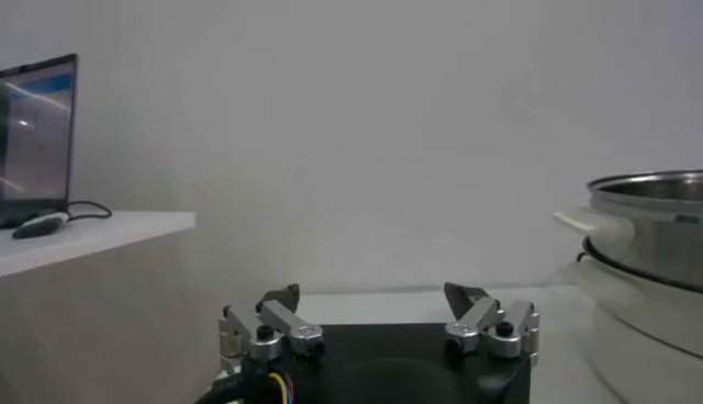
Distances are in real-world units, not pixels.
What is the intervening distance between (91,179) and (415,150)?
0.692m

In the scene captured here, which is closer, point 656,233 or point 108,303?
point 656,233

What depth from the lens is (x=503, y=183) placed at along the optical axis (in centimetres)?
66.9

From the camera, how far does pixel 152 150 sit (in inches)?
29.36

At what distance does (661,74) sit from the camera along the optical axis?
61.1cm

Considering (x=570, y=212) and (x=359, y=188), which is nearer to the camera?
(x=570, y=212)

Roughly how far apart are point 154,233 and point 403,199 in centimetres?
42.7

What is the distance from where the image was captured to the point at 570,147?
0.646m

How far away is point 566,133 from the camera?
0.643 metres

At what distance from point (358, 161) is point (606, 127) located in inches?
17.62

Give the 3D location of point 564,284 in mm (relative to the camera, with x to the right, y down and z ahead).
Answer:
(392, 149, 671)

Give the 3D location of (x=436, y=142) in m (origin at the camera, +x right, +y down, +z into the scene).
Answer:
(0.152, -0.118, 0.673)

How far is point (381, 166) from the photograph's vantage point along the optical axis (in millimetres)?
692

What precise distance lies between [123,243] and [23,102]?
0.452 m

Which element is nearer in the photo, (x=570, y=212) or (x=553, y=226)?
(x=570, y=212)

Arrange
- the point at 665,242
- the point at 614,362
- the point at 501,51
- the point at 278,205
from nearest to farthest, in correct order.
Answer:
1. the point at 665,242
2. the point at 614,362
3. the point at 501,51
4. the point at 278,205

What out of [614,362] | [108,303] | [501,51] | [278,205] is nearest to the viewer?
[614,362]

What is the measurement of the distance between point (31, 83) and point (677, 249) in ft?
3.043

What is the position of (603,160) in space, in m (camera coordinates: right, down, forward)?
(0.447, -0.080, 0.642)

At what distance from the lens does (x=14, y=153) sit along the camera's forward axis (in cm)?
62.9

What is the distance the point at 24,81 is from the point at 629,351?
3.178 feet

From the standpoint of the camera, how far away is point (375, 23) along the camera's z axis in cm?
65.7

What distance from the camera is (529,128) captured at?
65.0cm
